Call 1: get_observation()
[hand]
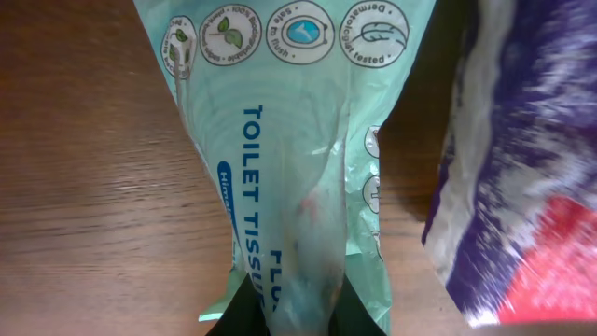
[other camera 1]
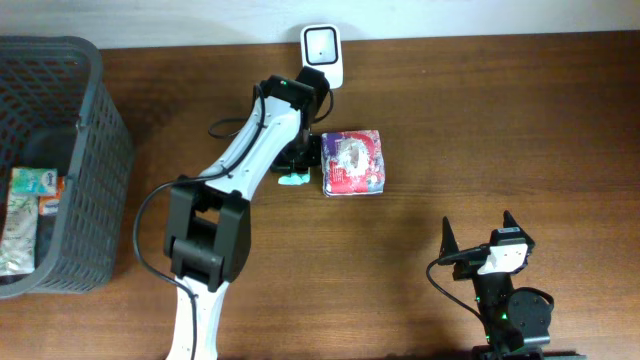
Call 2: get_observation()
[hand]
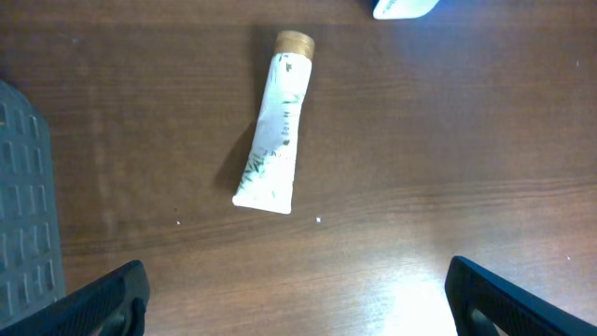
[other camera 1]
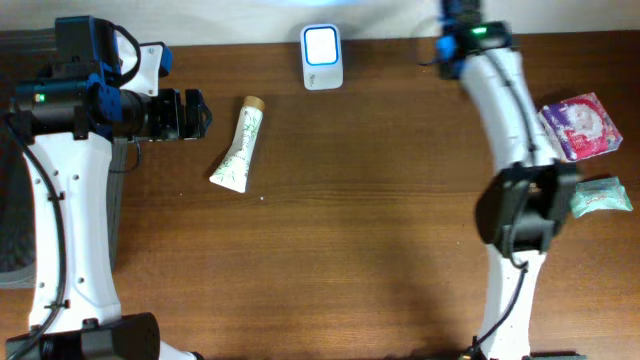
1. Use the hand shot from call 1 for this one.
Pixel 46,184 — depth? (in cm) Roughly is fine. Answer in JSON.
{"estimate_cm": 15}
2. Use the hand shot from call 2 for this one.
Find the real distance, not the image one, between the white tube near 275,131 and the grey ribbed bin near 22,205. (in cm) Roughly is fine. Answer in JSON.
{"estimate_cm": 24}
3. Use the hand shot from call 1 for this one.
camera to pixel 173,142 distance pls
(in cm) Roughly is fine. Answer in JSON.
{"estimate_cm": 14}
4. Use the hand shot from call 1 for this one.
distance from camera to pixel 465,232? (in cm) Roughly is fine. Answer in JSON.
{"estimate_cm": 11}
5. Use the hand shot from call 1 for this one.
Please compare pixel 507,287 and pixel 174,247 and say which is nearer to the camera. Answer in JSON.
{"estimate": "pixel 507,287"}
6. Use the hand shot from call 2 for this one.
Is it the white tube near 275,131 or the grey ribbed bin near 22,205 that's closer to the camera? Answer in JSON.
{"estimate": "grey ribbed bin"}
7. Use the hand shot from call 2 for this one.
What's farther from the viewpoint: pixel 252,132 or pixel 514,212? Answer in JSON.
{"estimate": "pixel 514,212"}
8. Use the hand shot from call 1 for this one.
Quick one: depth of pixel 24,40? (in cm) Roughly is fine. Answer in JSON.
{"estimate_cm": 12}
